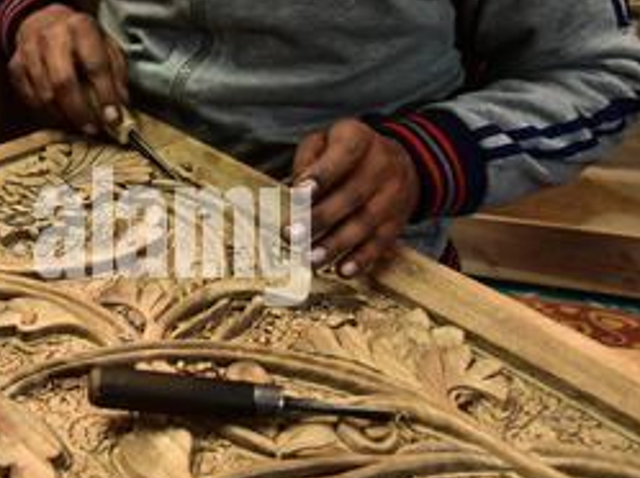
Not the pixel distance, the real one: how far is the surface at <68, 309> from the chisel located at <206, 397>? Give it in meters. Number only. 0.17
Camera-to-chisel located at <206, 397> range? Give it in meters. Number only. 1.10
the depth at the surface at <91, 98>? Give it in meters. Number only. 1.46
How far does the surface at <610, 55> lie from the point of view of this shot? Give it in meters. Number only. 1.39
